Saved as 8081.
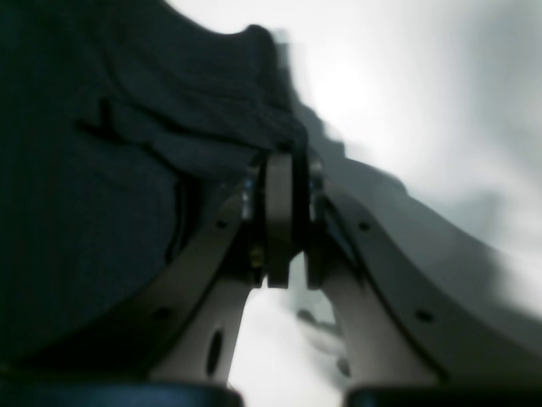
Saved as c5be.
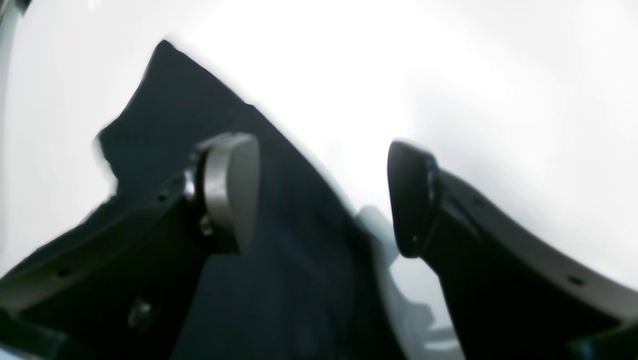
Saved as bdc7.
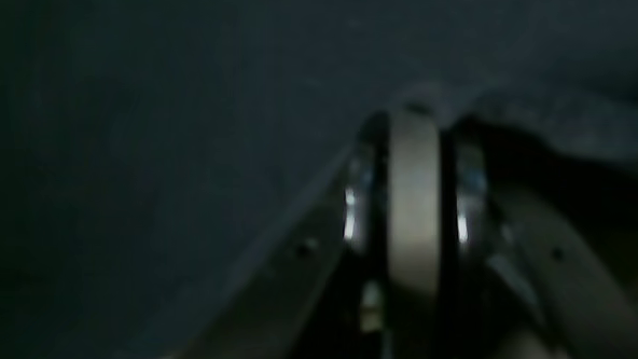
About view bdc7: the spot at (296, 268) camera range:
84 mm.
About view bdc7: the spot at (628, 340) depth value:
61 mm.
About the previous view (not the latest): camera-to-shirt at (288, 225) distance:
201 mm.
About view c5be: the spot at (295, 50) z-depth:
249 mm.
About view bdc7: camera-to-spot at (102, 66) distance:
397 mm.
